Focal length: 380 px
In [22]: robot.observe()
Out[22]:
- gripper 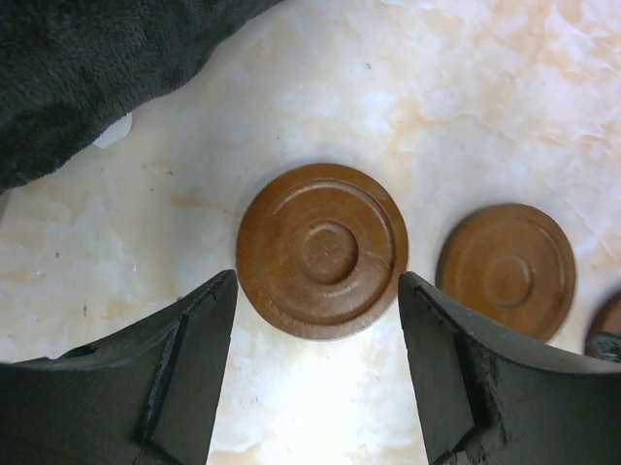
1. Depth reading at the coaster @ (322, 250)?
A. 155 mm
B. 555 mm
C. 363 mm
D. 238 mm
D
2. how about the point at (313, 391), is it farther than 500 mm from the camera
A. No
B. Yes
A
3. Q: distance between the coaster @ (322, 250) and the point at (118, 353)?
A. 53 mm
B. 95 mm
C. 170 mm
C
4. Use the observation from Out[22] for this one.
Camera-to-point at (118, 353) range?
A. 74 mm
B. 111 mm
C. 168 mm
A
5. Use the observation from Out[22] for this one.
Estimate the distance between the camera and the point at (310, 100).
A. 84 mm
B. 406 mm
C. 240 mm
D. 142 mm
C
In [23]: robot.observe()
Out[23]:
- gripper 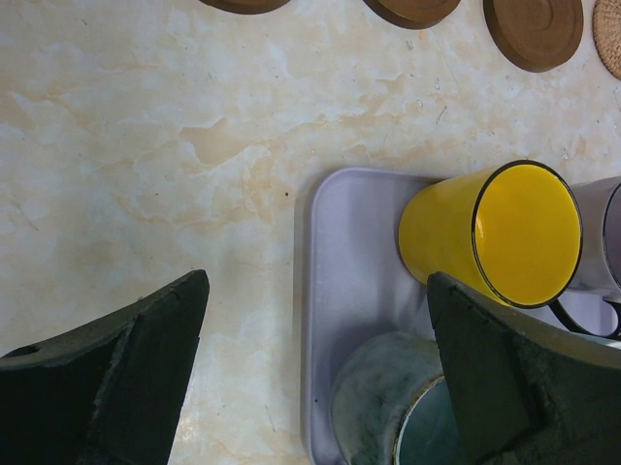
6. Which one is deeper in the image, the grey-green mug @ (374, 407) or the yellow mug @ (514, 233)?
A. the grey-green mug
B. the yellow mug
B
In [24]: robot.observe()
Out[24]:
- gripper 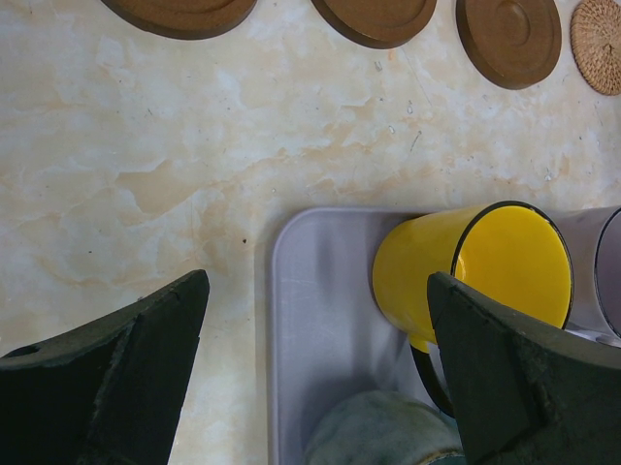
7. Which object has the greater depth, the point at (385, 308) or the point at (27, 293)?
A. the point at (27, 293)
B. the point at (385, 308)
B
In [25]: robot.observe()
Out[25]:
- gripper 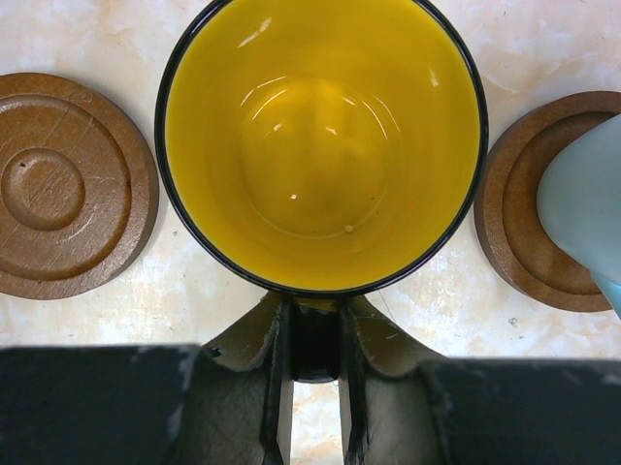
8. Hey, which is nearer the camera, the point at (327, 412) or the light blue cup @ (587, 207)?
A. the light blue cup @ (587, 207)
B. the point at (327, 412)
A
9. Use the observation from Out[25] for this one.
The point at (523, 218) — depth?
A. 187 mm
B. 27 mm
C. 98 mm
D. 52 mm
A
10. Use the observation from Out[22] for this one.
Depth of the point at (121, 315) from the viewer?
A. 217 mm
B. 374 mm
A
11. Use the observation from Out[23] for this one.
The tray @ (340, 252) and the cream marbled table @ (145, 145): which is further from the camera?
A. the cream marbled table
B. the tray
B
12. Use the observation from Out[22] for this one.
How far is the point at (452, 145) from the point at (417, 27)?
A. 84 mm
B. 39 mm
A
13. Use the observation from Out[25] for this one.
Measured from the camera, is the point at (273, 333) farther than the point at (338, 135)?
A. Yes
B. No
B
